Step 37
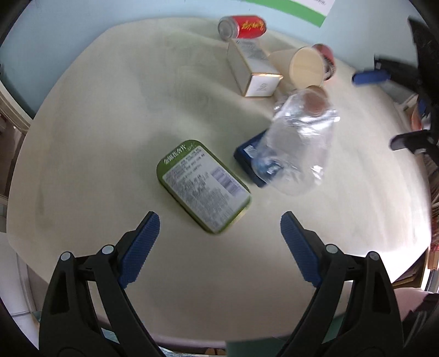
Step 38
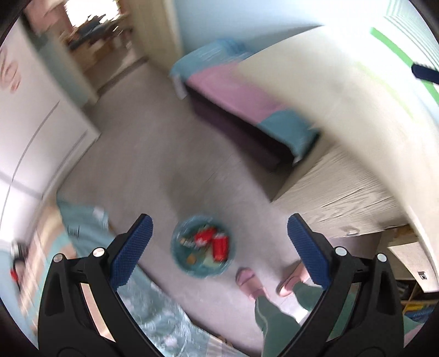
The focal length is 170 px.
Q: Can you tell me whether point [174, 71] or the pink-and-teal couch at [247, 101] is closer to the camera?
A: pink-and-teal couch at [247, 101]
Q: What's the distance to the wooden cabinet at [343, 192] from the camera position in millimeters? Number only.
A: 331
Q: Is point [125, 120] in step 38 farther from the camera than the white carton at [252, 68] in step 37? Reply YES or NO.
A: YES.
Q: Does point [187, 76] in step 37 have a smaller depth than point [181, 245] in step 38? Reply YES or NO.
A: YES.
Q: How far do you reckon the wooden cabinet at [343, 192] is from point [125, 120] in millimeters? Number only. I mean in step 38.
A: 1430
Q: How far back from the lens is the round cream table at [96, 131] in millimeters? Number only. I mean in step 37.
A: 192
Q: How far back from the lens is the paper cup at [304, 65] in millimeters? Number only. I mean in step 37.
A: 188
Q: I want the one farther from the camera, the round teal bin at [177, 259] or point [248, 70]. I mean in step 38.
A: round teal bin at [177, 259]
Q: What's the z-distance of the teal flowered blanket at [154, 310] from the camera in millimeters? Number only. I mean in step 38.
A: 458
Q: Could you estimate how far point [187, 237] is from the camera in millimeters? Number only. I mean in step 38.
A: 693
